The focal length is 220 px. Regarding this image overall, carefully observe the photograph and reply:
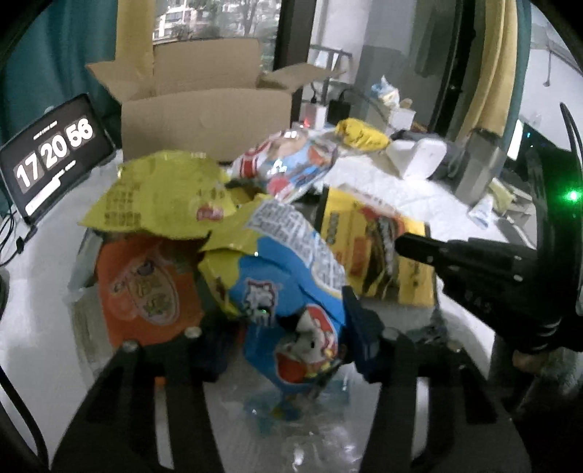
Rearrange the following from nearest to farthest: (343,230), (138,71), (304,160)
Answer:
1. (343,230)
2. (304,160)
3. (138,71)

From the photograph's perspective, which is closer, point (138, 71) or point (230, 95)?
point (230, 95)

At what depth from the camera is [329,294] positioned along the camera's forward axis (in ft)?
0.301

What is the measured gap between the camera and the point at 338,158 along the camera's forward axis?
0.413 meters

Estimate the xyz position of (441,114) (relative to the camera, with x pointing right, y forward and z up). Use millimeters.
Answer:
(721, 763, 572)

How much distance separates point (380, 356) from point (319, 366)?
0.024 metres

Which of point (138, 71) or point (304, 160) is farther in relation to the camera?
point (138, 71)

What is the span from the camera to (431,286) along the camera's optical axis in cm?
18.9

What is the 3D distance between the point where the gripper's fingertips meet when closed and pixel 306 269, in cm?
4.8

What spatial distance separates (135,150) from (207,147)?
110mm

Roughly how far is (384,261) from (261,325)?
5.33 inches

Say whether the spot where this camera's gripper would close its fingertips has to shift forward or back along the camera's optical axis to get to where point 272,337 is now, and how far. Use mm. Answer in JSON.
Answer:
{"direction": "back", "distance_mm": 49}

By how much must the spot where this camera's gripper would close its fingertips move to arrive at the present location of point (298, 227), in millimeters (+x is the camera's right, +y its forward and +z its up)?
(4, -31, 38)

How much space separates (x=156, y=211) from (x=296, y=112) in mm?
533

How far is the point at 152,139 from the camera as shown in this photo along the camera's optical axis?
250 mm

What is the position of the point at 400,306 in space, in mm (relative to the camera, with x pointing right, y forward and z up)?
(107, 189, -69)

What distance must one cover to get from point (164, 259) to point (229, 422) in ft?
0.443

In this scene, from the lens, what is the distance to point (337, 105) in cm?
45.5

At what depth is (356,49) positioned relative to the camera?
4.824 ft

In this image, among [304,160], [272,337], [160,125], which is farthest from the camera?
[160,125]

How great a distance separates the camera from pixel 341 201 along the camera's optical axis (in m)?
0.206

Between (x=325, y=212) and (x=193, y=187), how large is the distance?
4.51 inches

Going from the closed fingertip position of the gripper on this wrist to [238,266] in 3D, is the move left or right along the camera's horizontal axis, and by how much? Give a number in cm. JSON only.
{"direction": "left", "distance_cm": 1.8}

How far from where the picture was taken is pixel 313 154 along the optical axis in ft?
0.730

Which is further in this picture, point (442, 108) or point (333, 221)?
point (442, 108)

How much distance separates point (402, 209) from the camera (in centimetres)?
31.0

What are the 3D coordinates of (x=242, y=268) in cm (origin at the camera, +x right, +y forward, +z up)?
(-1.7, 7.9, -1.2)
